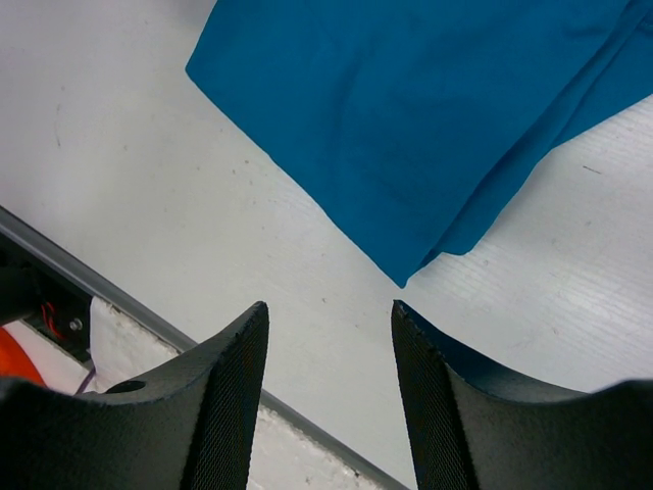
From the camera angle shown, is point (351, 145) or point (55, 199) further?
point (55, 199)

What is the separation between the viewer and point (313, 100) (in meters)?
0.25

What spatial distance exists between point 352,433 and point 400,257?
6.83 inches

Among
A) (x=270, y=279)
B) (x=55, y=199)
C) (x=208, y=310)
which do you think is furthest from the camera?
(x=55, y=199)

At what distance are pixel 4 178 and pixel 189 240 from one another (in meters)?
0.28

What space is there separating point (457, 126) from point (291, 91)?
0.356 feet

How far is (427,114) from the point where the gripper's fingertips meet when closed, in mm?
124

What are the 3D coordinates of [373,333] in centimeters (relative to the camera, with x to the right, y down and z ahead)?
(2.9, 6.1, 30.2)

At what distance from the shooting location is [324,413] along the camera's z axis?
0.34 metres

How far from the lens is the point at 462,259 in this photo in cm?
26.0

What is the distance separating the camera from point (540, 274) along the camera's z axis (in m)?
0.24

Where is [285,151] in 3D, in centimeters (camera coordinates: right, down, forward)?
(-3.3, -6.7, 26.8)

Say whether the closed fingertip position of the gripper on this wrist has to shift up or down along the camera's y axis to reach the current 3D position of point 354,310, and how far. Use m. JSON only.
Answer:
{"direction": "down", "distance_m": 0.027}

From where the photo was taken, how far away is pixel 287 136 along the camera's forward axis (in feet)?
0.87

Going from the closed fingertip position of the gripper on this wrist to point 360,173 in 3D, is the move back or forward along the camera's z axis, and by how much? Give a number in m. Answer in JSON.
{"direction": "forward", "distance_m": 0.097}

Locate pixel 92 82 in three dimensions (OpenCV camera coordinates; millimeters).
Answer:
(-221, -154, 361)

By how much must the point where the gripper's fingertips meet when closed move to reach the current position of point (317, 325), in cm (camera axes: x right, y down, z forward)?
(-1.2, 4.1, 17.2)

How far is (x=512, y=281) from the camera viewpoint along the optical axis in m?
0.25

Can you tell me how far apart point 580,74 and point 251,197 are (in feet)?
0.75

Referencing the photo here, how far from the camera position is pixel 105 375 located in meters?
0.46

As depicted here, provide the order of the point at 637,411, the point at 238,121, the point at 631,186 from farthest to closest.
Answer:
the point at 238,121 → the point at 631,186 → the point at 637,411

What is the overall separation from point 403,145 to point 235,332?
0.16m

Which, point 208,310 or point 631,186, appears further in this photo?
point 208,310

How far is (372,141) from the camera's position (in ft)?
0.78

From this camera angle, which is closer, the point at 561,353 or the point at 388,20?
the point at 388,20

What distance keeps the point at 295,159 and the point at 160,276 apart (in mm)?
204

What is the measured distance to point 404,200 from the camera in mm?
238
